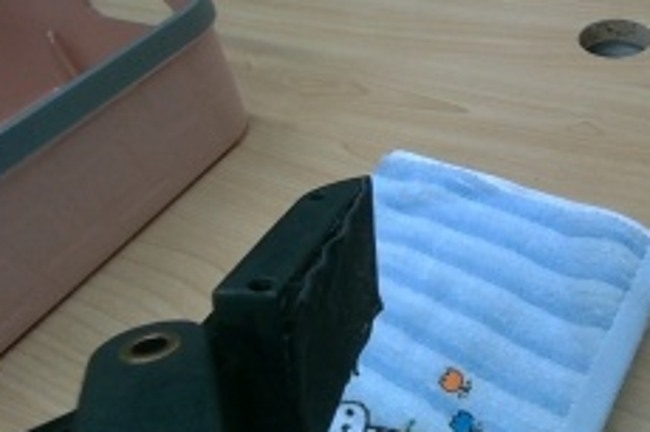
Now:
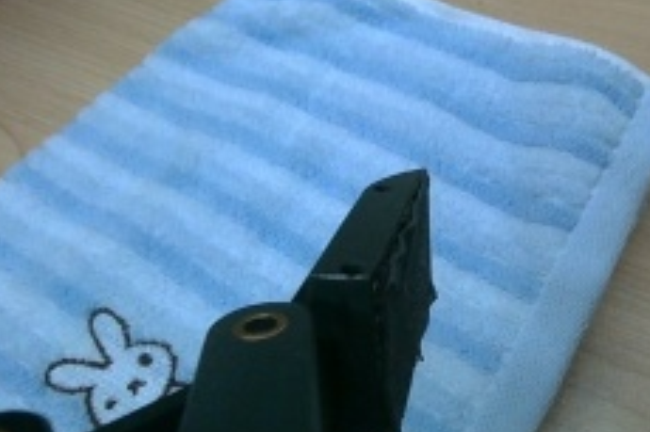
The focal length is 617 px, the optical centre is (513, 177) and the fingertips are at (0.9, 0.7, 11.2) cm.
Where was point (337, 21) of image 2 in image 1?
[447, 196]
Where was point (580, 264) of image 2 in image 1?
[615, 349]
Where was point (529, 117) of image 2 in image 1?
[578, 259]
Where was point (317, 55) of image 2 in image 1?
[435, 219]
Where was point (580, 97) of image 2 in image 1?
[610, 246]
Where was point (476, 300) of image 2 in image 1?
[550, 374]
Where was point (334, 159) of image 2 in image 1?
[455, 288]
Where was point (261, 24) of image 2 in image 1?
[395, 198]
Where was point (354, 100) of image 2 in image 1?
[462, 249]
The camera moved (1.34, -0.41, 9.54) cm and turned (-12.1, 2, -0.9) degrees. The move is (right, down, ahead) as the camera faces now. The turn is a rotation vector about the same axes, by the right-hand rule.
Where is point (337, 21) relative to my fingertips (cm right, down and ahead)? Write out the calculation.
In image 1: (447, 196)
Lens distortion: small
With the camera's turn undone = (447, 196) rotated by (12.1, -2, 0.9) degrees = (425, 63)
Shift in x = 425 - 337 = 88 px
Pixels from centre = 425 - 513 = -88 px
Depth = (focal length * move right - pixels from centre * move ahead) / shift = (617 * 1.34 - (-88) * 9.54) / 88 = (826.78 - (-839.52)) / 88 = 1666.3 / 88 = 18.9 cm
Right of the camera = (x - centre x) * depth / focal length = (337 - 513) * 18.9 / 617 = -5.4 cm
Down from the camera = (y - centre y) * depth / focal length = (21 - 177) * 18.9 / 617 = -4.8 cm
Offset = (right, down, depth) - fingertips = (-5.4, -4.8, 18.9) - (0.9, 0.7, 11.2) = (-6.3, -5.5, 7.7) cm
Is that point where the fingertips would close? no
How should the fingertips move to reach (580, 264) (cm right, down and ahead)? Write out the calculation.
In image 1: (615, 349)
Lens distortion: small
With the camera's turn undone = (615, 349) rotated by (12.1, -2, 0.9) degrees = (588, 215)
Shift in y = 215 - 264 = -49 px
Pixels from centre = 215 - 177 = 38 px
Depth = (focal length * move down - pixels from centre * move ahead) / shift = (617 * (-0.41) - 38 * 9.54) / (-49) = (-252.97 - 362.52) / (-49) = -615.49 / (-49) = 12.6 cm
Right of the camera = (x - centre x) * depth / focal length = (580 - 513) * 12.6 / 617 = 1.4 cm
Down from the camera = (y - centre y) * depth / focal length = (264 - 177) * 12.6 / 617 = 1.8 cm
Offset = (right, down, depth) - fingertips = (1.4, 1.8, 12.6) - (0.9, 0.7, 11.2) = (0.5, 1.1, 1.4) cm
Is that point where the fingertips would close? maybe
